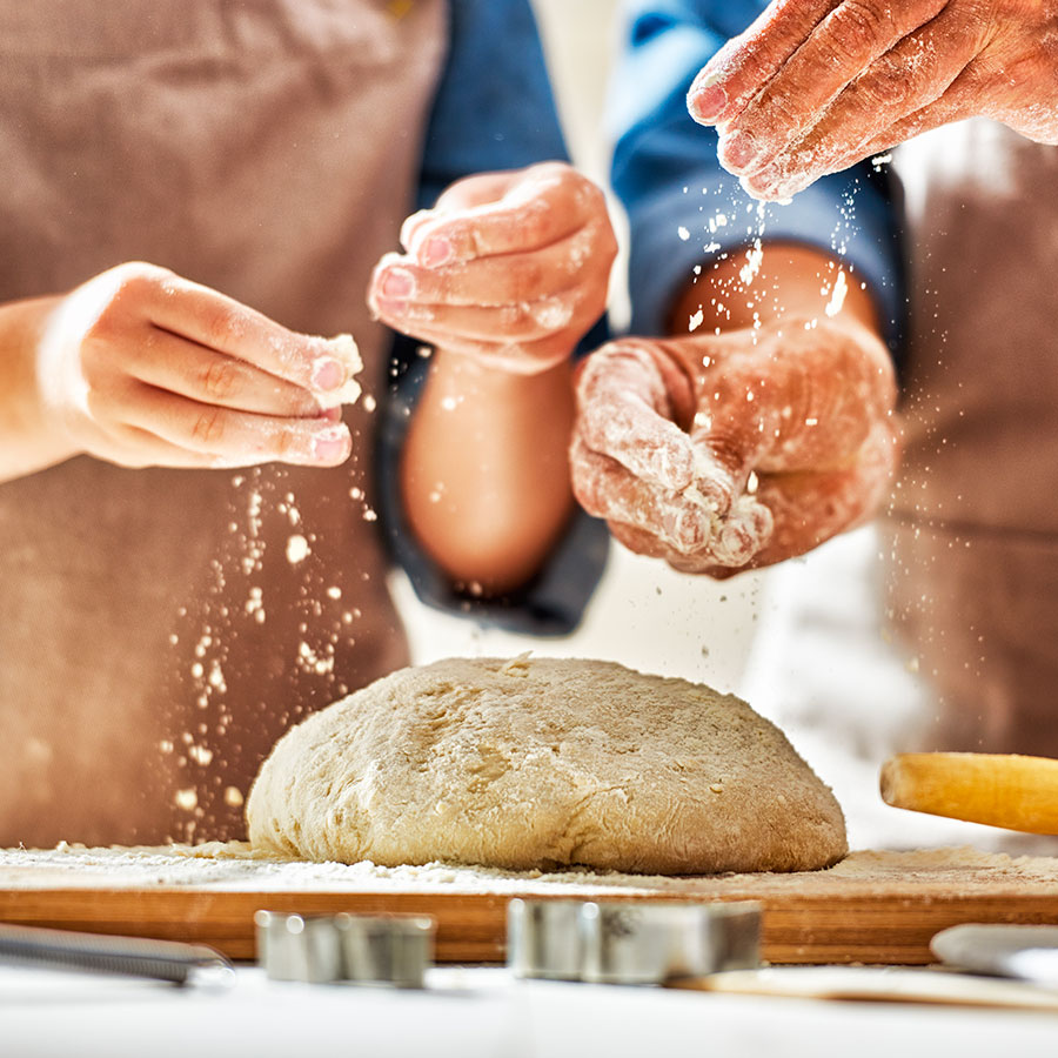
Query: What is the distance between the camera and the spot at (647, 457) (centimeters)? Return JSON.
Result: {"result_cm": 83.4}
Query: Check whether the distance from the camera to the raw bread dough at (543, 775) is below 100 centimeters. Return JSON.
Result: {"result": true}
Query: Where along the depth axis is the metal cookie cutter at (629, 939), counting from the camera (centimeters)? Return JSON.
Result: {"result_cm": 56.9}
Query: How far off is the spot at (541, 112) from whoever took this picture (centimeters)? Return JSON.
Result: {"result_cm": 97.2}
Query: For the spot at (792, 6) and the spot at (930, 598), which is farther from the camera? Return JSON.
Result: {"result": "spot at (930, 598)"}
Query: Calculate the distance from the raw bread dough at (543, 775) to the metal cookie cutter at (629, 939). (in centimeters) Return JSON.
Result: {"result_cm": 13.2}
